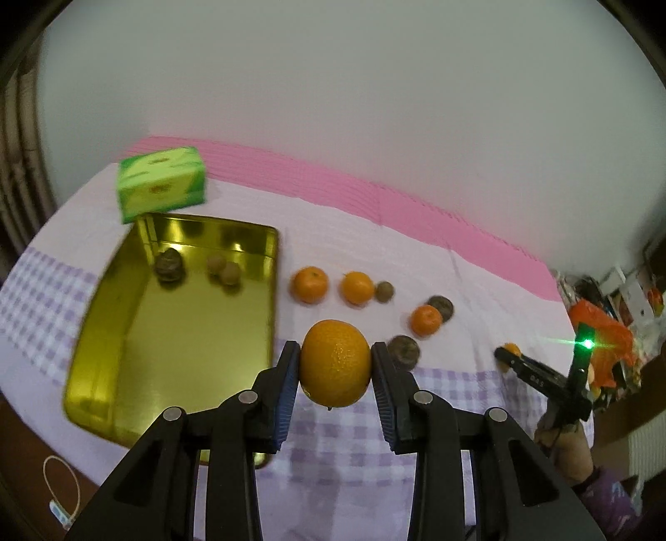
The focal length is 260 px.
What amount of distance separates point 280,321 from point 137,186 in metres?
0.257

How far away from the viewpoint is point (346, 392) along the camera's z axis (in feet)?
0.333

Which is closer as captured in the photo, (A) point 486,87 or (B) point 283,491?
(B) point 283,491

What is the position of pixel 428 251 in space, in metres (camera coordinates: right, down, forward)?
(0.166, -0.054, 0.429)

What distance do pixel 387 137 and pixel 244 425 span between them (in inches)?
20.56

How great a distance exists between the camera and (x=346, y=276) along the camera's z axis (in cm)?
29.8

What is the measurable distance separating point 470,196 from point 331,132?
0.347 meters

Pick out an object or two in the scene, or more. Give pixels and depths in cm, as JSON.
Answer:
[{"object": "gold toffee tin", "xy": [137, 341], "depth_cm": 18.9}, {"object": "green carton", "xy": [162, 183], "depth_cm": 26.4}, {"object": "plain white wall", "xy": [333, 104], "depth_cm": 40.4}]

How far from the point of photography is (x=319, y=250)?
1.127 feet

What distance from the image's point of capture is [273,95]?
0.390m

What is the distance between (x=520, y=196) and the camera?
19.28 inches

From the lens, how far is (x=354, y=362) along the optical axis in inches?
4.08

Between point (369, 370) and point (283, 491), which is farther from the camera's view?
point (283, 491)

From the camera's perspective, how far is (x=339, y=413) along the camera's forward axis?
212 mm

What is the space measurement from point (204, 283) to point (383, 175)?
425 mm

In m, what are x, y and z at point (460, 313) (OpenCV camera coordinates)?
(0.189, 0.049, 0.351)

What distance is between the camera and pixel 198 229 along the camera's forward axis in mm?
261

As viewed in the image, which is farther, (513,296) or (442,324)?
(513,296)
